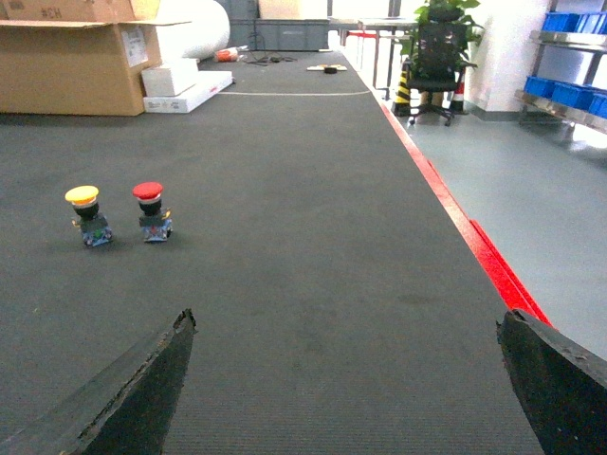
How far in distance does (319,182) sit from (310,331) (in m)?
0.397

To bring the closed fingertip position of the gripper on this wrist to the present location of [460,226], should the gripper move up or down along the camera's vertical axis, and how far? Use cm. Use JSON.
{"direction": "up", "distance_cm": 3.9}

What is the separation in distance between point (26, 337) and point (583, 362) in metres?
0.457

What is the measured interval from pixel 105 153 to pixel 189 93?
445 millimetres

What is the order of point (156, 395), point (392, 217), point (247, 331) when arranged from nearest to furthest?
1. point (156, 395)
2. point (247, 331)
3. point (392, 217)

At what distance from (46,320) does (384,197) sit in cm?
51.6

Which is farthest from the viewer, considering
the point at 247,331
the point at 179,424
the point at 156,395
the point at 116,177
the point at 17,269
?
the point at 116,177

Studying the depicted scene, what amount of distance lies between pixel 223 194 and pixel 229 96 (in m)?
0.854

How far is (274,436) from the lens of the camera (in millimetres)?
296

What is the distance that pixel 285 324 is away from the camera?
1.294 feet

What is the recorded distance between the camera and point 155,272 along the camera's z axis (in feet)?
1.537

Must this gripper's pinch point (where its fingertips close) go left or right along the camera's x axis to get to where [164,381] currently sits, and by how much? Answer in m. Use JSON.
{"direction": "left", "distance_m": 0.041}

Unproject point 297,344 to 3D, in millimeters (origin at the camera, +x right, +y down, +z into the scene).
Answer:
(-12, 106, 373)

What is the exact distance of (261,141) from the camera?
0.938 m

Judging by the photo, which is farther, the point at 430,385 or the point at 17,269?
the point at 17,269

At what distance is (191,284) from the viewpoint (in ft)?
1.474

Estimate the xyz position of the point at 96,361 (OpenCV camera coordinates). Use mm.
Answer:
(-199, 117, 353)

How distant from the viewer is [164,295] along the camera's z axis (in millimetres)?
433

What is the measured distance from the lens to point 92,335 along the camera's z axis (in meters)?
0.380

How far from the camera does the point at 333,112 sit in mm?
1180

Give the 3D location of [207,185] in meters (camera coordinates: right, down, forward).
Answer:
(-0.192, -0.096, 0.711)

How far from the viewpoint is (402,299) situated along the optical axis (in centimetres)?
43.2

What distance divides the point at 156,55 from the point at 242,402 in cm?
123.4

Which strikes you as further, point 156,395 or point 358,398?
point 358,398

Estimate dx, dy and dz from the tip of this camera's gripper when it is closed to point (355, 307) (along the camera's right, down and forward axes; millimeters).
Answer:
(41, 56, 319)

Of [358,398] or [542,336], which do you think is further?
[358,398]

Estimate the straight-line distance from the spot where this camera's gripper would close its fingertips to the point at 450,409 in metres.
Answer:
0.270
